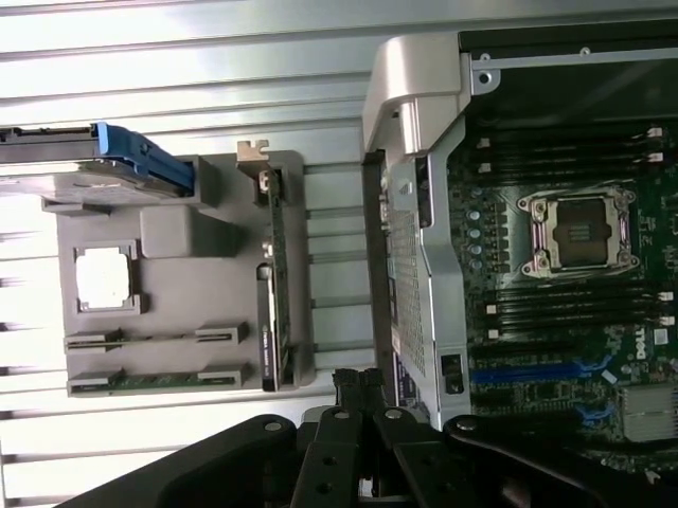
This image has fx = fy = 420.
### For the spot at pixel (18, 137) and the ram at (159, 379), which is farther from the camera?
the ram at (159, 379)

### What's the range from the camera to the spot at pixel (87, 446)? Give it in millimeters.
374 millimeters

### Check: the spot at pixel (502, 384) nearer than 230 millimeters to camera?
no

### How far back from the lens is the spot at pixel (626, 251)? Give it in millimeters.
351 millimeters

### From where the camera stands, is the spot at pixel (302, 90) or the spot at pixel (241, 455) closer?
the spot at pixel (241, 455)

### Give me the direct distance from the spot at pixel (241, 455) to the ram at (159, 379). Give it in millimeters.
302 millimeters

